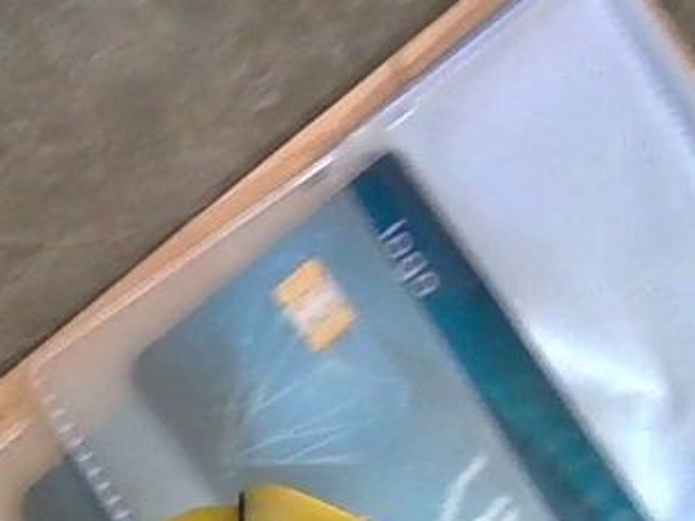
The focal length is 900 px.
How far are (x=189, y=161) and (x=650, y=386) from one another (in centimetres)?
8.8

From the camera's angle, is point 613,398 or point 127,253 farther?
point 613,398

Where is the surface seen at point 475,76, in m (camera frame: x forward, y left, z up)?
(0.154, -0.021, 0.031)

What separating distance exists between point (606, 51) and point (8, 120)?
11.1 centimetres

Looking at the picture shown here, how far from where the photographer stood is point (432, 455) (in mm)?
134

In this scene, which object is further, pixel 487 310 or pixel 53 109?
pixel 487 310

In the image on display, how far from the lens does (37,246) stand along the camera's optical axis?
4.49 inches

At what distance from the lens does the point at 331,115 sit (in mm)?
141

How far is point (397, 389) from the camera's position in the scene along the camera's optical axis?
133 millimetres

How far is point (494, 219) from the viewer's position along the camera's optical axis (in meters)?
0.150

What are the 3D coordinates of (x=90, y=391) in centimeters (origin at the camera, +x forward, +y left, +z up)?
(11.4, 3.3, -1.7)

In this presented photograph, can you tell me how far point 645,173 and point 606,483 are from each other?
5.7 cm

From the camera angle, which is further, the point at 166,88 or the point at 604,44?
the point at 604,44

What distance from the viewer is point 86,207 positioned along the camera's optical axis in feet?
0.388

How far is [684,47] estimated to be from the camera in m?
0.191

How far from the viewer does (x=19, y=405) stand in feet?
0.358

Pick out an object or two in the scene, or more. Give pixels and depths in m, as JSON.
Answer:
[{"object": "darker card", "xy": [69, 499], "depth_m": 0.110}]

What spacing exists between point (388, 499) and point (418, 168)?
5.0cm
